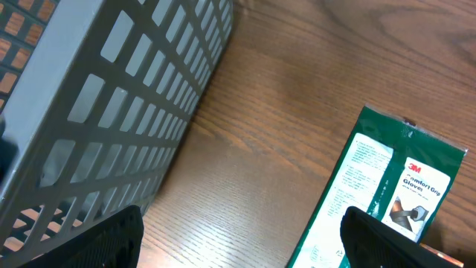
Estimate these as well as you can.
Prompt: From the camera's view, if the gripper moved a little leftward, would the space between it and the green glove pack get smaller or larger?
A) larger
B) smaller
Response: A

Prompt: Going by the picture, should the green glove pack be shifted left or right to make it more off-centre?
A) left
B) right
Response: B

